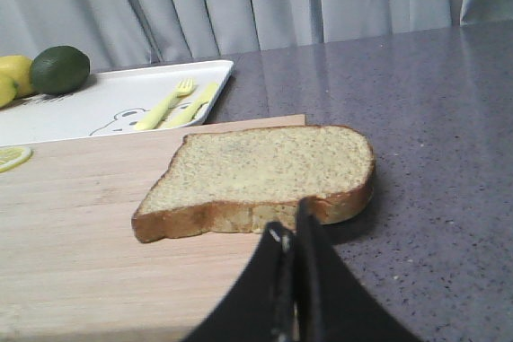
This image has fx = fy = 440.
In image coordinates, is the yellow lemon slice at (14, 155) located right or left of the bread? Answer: left
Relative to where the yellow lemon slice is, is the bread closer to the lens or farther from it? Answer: closer
